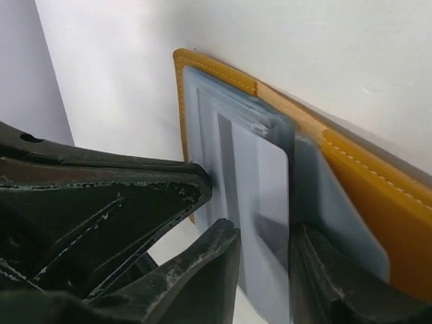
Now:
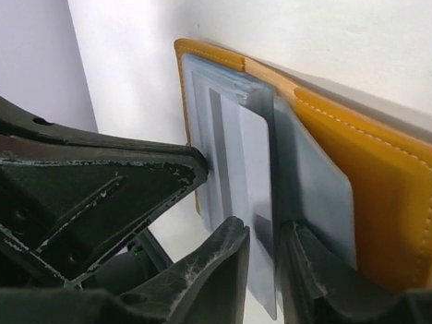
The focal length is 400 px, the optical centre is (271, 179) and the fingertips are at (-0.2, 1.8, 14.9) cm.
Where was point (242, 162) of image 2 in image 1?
[255, 188]
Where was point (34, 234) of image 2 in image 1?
[30, 261]
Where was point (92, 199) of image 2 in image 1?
[93, 222]
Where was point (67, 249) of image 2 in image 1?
[66, 274]
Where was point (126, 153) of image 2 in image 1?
[128, 173]
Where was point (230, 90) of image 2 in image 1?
[246, 121]
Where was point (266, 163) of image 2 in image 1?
[284, 195]
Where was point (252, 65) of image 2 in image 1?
[266, 91]
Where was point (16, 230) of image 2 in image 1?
[11, 259]
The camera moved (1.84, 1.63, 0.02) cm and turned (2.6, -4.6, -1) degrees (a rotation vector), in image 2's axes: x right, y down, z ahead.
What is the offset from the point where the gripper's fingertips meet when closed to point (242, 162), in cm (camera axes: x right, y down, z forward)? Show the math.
Match in image 1: (255, 188)
Lens distortion: small
With the camera's turn undone = (255, 188) rotated by (-2.6, 4.6, 1) degrees = (287, 206)
Shift in x = 287 − 242 = 45 px
Pixels from centre = 287 − 271 = 16 px
Depth = (focal length × move right − pixels from centre × move ahead) ÷ shift = (400 × 1.84 − 16 × 0.02) ÷ 45 = (736 − 0.32) ÷ 45 = 735.68 ÷ 45 = 16.3 cm
Right of the camera = (x − centre x) × depth ÷ focal length = (242 − 271) × 16.3 ÷ 400 = -1.2 cm
Down from the camera = (y − centre y) × depth ÷ focal length = (162 − 179) × 16.3 ÷ 400 = -0.7 cm
Offset = (right, down, depth) − fingertips = (-1.2, -0.7, 16.3) − (-0.2, 1.8, 14.9) = (-1.0, -2.5, 1.4) cm
If I closed now, would that point be between the fingertips? no
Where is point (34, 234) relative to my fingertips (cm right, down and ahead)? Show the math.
Match in image 1: (30, 261)
Lens distortion: small
With the camera's turn undone = (30, 261) rotated by (-2.6, 4.6, 1) degrees = (68, 272)
Shift in y = 272 − 234 = 38 px
Pixels from centre = 272 − 179 = 93 px
Depth = (focal length × move down − pixels from centre × move ahead) ÷ shift = (400 × 1.63 − 93 × 0.02) ÷ 38 = (652 − 1.86) ÷ 38 = 650.14 ÷ 38 = 17.1 cm
Right of the camera = (x − centre x) × depth ÷ focal length = (34 − 271) × 17.1 ÷ 400 = -10.1 cm
Down from the camera = (y − centre y) × depth ÷ focal length = (234 − 179) × 17.1 ÷ 400 = 2.4 cm
Offset = (right, down, depth) − fingertips = (-10.1, 2.4, 17.1) − (-0.2, 1.8, 14.9) = (-9.9, 0.6, 2.2) cm
If I closed now, would that point be between the fingertips? no
